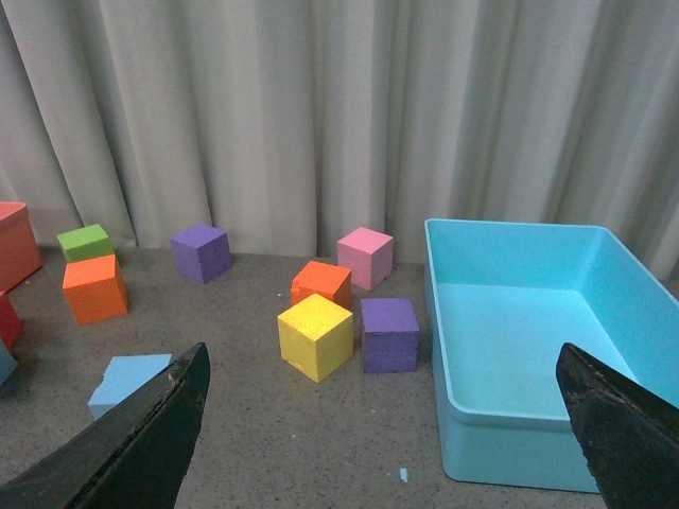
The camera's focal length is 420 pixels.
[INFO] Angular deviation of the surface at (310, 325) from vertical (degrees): 88
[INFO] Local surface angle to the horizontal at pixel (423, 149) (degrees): 89
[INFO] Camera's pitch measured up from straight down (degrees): 60
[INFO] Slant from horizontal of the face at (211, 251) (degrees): 88
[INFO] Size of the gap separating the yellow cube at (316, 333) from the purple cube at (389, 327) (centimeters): 1
